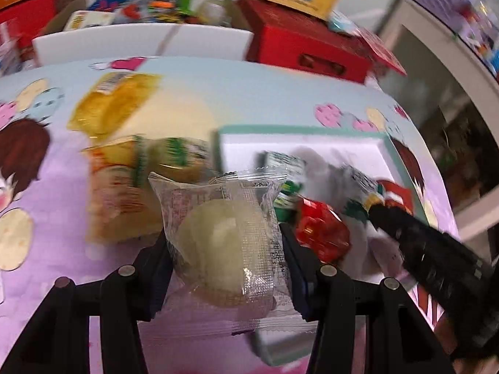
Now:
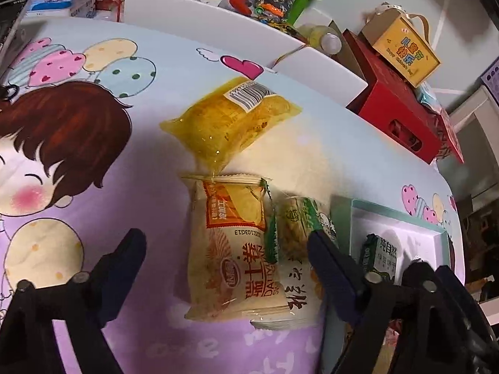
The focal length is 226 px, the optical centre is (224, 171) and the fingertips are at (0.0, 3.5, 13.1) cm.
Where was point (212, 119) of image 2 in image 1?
[87, 109]
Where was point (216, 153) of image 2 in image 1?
[96, 131]
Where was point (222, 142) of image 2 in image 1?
[98, 122]
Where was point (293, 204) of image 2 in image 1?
[156, 143]
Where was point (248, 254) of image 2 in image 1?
[116, 185]
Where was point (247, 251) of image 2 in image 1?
[115, 182]
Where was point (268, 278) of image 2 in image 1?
[132, 198]
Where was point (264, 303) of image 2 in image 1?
[140, 218]
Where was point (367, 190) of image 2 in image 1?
[260, 119]
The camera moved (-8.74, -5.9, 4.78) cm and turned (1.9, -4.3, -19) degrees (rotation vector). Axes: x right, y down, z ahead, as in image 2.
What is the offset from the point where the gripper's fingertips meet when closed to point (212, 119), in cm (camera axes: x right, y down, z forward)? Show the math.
Same point in image 1: (87, 109)
Lens distortion: too large to triangulate
Depth by eye ~ 15.2 cm
Right of the camera = (x - centre x) * depth / focal length = (212 - 224) * 15.2 / 226 = -0.8 cm
Down from the camera = (y - centre y) * depth / focal length = (119 - 171) * 15.2 / 226 = -3.5 cm
From the fingertips = (right, down, depth) - fingertips = (-0.8, -3.5, 15.2) - (0.0, 3.5, 13.1) = (-0.8, -7.0, 2.1) cm
Between the fingers? no
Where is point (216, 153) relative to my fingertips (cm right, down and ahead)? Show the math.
Same point in image 1: (96, 131)
Lens distortion: too large to triangulate
Depth by eye ~ 15.4 cm
Right of the camera = (x - centre x) * depth / focal length = (216 - 224) * 15.4 / 226 = -0.5 cm
Down from the camera = (y - centre y) * depth / focal length = (153 - 171) * 15.4 / 226 = -1.2 cm
From the fingertips = (right, down, depth) - fingertips = (-0.5, -1.2, 15.4) - (0.0, 3.5, 13.1) = (-0.5, -4.7, 2.3) cm
Between the fingers? no
